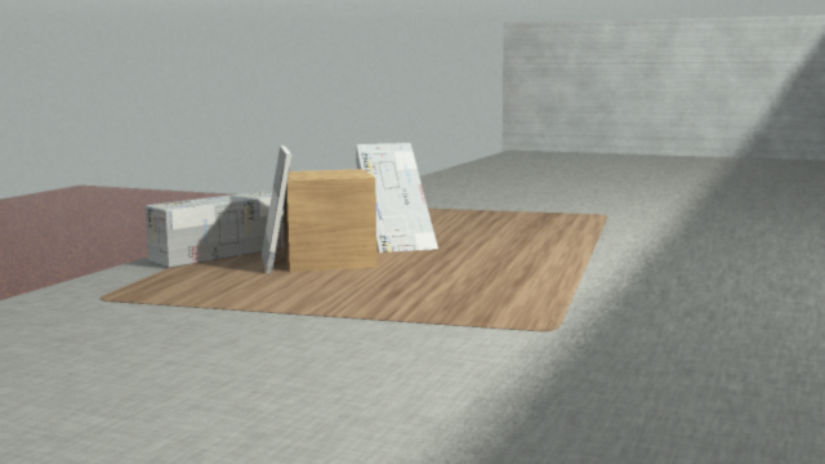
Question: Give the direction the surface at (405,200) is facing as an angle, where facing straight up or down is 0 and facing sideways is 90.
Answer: Approximately 44 deg

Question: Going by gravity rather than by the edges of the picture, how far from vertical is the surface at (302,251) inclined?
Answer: Approximately 0 deg

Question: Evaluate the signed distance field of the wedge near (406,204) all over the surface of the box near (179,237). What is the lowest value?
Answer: Approximately 2.1 in

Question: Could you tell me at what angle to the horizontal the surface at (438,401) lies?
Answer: Approximately 0 deg

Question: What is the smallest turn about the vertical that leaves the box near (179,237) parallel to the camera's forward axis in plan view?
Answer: Approximately 47 deg

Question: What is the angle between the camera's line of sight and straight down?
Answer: Approximately 79 deg

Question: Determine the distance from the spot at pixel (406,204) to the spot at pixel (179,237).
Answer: Approximately 8.3 in

